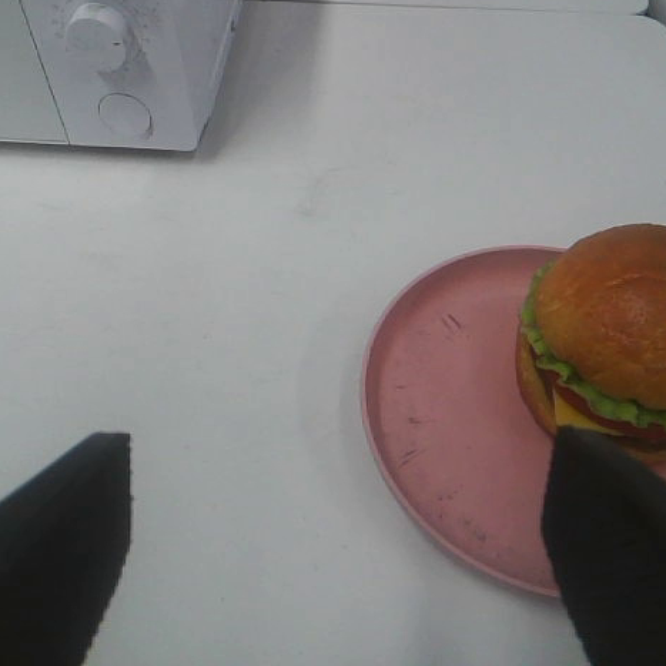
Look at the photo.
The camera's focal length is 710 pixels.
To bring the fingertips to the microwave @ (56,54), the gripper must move 174 mm left, 52 mm up and 390 mm forward.
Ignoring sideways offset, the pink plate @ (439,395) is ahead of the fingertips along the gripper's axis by 248 mm.
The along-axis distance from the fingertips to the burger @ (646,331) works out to 183 mm.
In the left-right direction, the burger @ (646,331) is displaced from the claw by 138 mm right.
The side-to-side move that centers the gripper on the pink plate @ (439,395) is 61 mm right.
